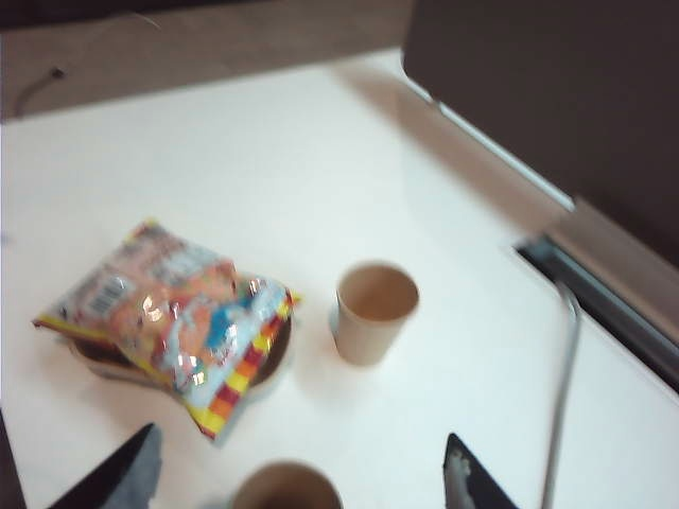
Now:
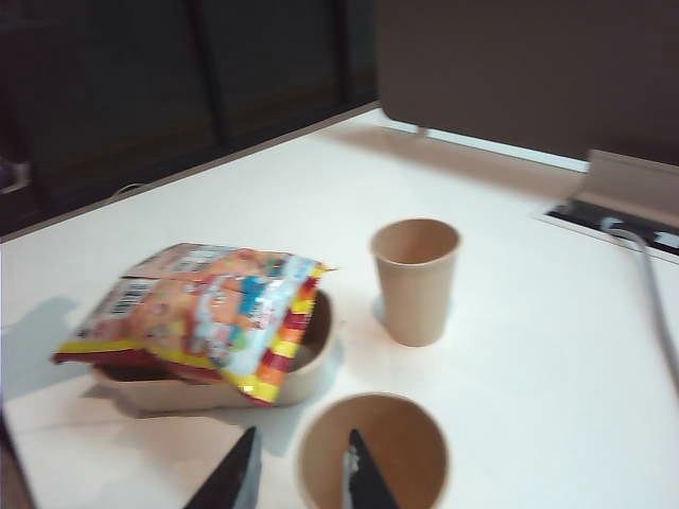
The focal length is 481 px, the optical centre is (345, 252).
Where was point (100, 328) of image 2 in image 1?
[80, 317]
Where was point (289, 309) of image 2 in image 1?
[250, 345]
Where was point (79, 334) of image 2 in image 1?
[61, 313]
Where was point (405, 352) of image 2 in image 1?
[344, 373]
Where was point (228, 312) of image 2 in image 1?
[195, 343]
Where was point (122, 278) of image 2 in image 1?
[103, 266]
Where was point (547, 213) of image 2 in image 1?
[517, 249]
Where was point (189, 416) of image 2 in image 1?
[148, 389]
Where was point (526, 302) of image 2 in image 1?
[462, 346]
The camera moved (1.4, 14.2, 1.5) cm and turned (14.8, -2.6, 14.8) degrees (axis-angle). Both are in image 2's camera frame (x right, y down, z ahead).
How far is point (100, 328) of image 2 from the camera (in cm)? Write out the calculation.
Same point in image 1: (80, 317)
Lens distortion: small
With the camera's turn undone = (80, 317) rotated by (-14.8, 2.6, -14.8) degrees = (129, 516)
Shift in y = 516 - 328 = 188 px
Pixels from centre = 516 - 252 = 264 px
Depth = (focal length × move down - pixels from centre × move ahead) / shift = (481 × 14.2 - 264 × 1.5) / 188 = (6830.2 - 396) / 188 = 6434.2 / 188 = 34.2 cm
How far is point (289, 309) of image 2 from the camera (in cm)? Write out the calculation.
Same point in image 1: (250, 345)
Lens distortion: small
With the camera's turn undone = (250, 345) rotated by (-14.8, 2.6, -14.8) degrees = (311, 503)
Shift in y = 503 - 309 = 194 px
Pixels from centre = 503 - 252 = 251 px
Depth = (focal length × move down - pixels from centre × move ahead) / shift = (481 × 14.2 - 251 × 1.5) / 194 = (6830.2 - 376.5) / 194 = 6453.7 / 194 = 33.3 cm
